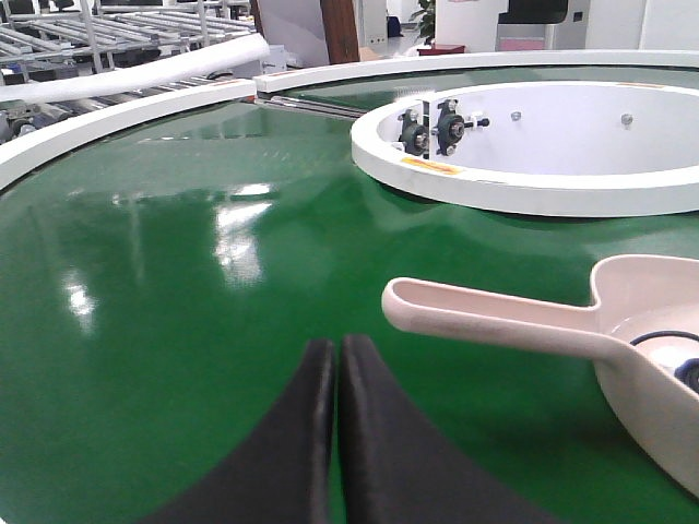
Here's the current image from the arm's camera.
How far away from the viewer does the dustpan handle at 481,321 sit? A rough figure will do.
approximately 26 centimetres
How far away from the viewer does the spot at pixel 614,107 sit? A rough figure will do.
approximately 101 centimetres
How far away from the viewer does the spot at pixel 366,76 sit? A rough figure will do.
approximately 152 centimetres
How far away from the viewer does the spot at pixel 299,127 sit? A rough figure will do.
approximately 103 centimetres
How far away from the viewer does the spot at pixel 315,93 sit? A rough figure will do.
approximately 135 centimetres
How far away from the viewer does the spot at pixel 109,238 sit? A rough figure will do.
approximately 59 centimetres
